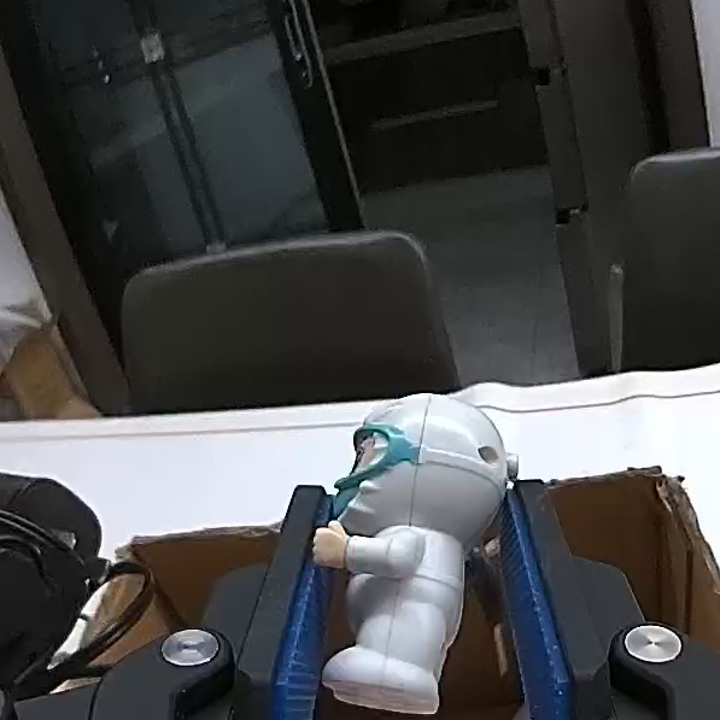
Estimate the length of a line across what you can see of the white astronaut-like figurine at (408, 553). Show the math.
Actual size ≈ 2.2 cm
Edge pixels: (326, 525), (464, 572)
Apparent size = √((464 - 326)² + (572 - 525)²) = 146 px
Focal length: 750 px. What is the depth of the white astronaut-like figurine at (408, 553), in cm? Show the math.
Depth = focal length × actual size / apparent size = 750 × 2.2 / 146 = 11.3 cm
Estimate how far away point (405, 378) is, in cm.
69.2
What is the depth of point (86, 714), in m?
0.071
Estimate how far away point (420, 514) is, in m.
0.108
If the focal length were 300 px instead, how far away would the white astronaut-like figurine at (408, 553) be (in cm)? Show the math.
Depth = focal length × actual size / apparent size = 300 × 2.2 / 146 = 4.5 cm
